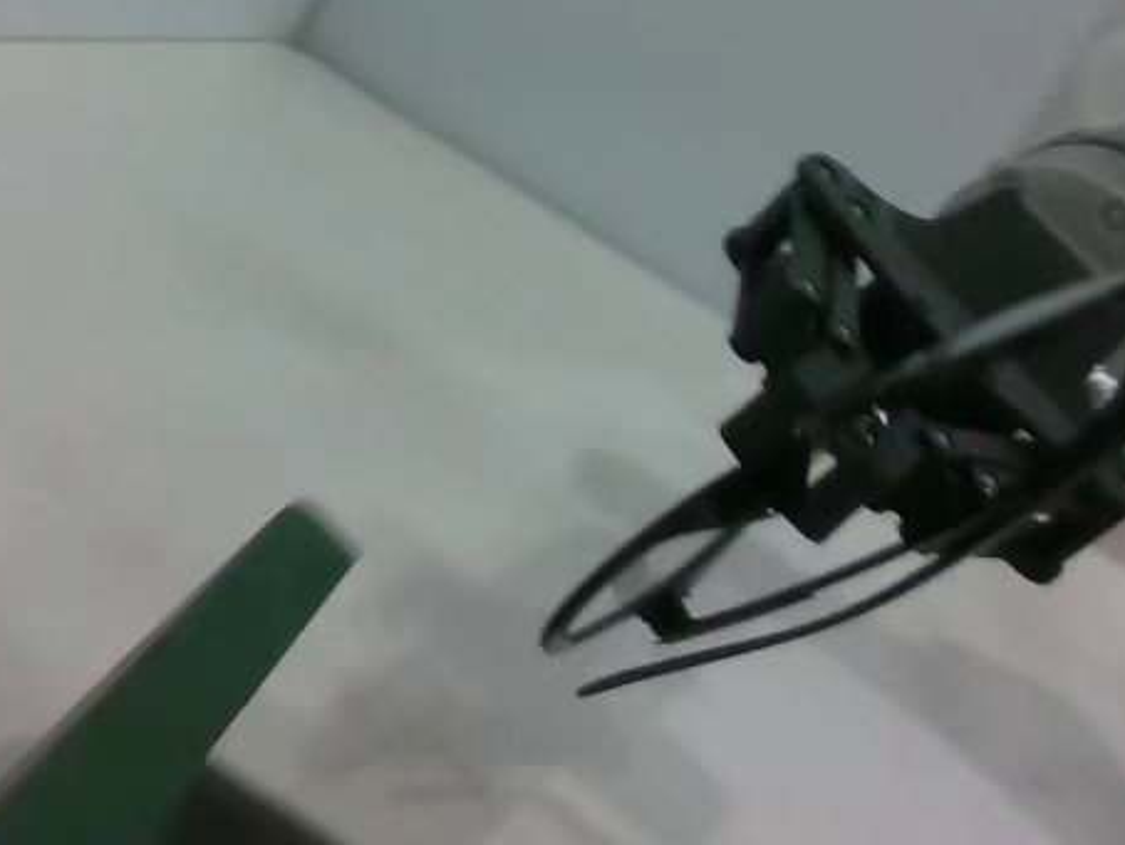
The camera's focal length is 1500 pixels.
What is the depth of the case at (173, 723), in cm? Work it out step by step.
Physical size ≈ 1.8 cm
Opposite edges: (116, 664), (206, 757)
Size in pixels = sqrt((206 - 116)^2 + (757 - 664)^2) = 129 px
Depth = focal length * physical size / size in pixels = 1500 * 1.8 / 129 = 20.9 cm
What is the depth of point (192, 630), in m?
0.227
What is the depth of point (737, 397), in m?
0.748
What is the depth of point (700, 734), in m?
0.443
